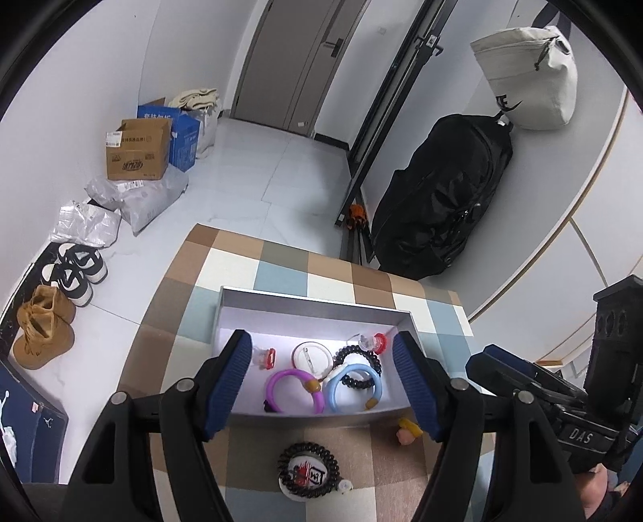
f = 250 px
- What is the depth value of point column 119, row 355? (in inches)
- 18.5 inches
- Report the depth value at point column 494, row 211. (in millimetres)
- 443 millimetres
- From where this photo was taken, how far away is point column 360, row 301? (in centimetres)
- 31.5 centimetres
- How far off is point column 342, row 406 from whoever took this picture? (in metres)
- 0.206 metres
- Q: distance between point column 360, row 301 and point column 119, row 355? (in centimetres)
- 63.4 centimetres
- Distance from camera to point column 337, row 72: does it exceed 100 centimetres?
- yes
